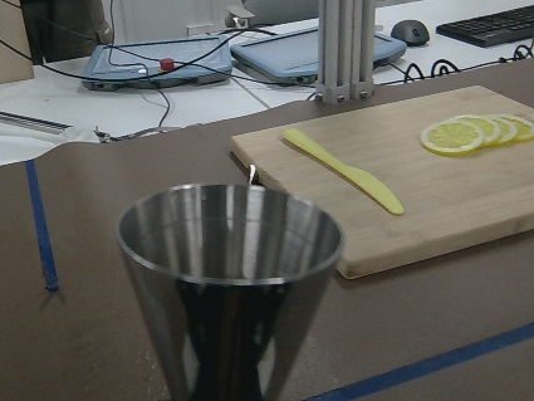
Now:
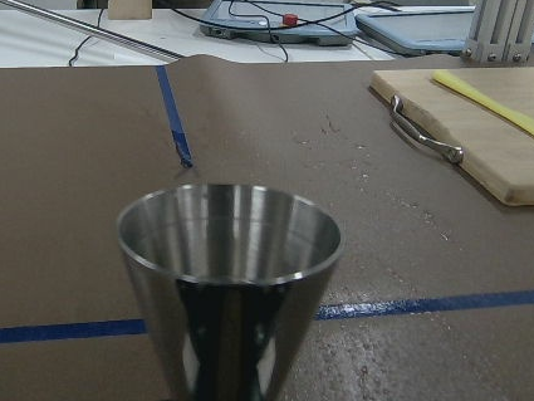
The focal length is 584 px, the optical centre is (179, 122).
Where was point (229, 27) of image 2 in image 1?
[109, 80]
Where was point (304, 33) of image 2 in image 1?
[182, 75]
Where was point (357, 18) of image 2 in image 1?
[232, 49]
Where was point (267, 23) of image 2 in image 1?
[145, 70]
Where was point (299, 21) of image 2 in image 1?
[176, 64]
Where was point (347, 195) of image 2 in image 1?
hidden
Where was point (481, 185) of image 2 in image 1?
hidden
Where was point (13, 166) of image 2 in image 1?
out of view
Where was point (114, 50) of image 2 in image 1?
out of view
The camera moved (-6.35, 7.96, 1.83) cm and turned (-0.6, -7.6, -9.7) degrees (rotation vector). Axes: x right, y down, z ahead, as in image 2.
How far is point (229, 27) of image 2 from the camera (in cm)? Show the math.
Match in image 1: (109, 80)
Lens distortion: small
With the camera's turn undone = (109, 80) rotated by (0.6, 7.6, 9.7) degrees = (195, 70)
Shift in y = 70 - 27 = 43 px
Pixels from centre = 70 - 122 = -52 px
Depth = (focal length · move down - pixels from centre · move ahead) / shift = (584 · 7.96 - (-52) · 1.83) / 43 = (4648.64 - (-95.16)) / 43 = 4743.8 / 43 = 110.3 cm
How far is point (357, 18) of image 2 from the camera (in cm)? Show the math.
Match in image 1: (232, 49)
Lens distortion: small
With the camera's turn undone = (232, 49) rotated by (0.6, 7.6, 9.7) degrees = (324, 58)
Shift in y = 58 - 18 = 40 px
Pixels from centre = 58 - 122 = -64 px
Depth = (focal length · move down - pixels from centre · move ahead) / shift = (584 · 7.96 - (-64) · 1.83) / 40 = (4648.64 - (-117.12)) / 40 = 4765.76 / 40 = 119.1 cm
